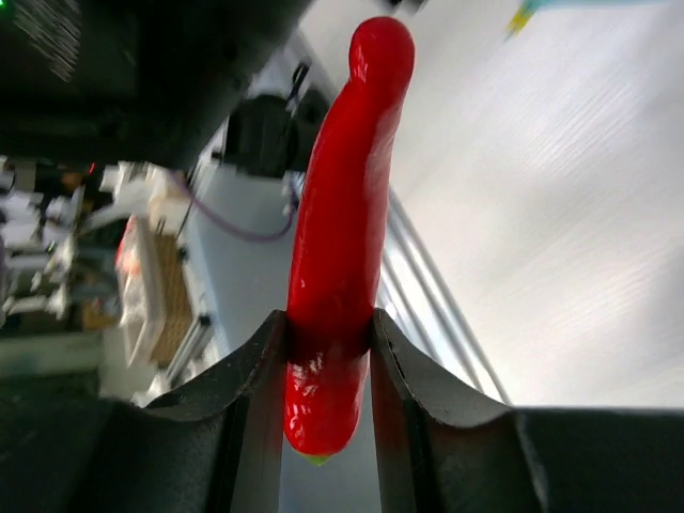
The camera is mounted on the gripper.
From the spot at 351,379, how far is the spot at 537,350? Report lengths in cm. 23.9 centimeters
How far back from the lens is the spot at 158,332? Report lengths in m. The depth is 0.895 meters.
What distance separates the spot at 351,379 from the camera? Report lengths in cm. Around 13.6 centimeters.
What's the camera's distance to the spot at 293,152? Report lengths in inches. The depth is 18.7 inches.
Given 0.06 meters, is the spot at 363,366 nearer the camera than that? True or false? False
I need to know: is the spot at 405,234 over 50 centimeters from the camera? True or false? False
